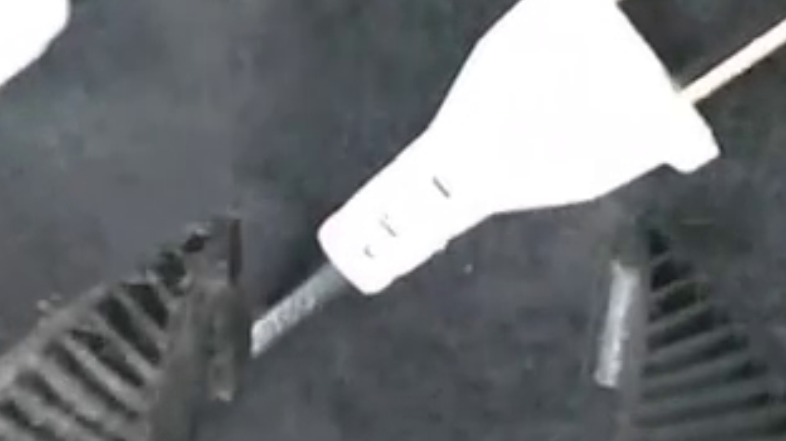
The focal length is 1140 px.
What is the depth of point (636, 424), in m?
0.10
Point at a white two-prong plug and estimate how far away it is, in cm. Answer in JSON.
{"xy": [563, 107], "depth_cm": 10.8}
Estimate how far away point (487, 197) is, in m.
0.11
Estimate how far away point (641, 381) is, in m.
0.10
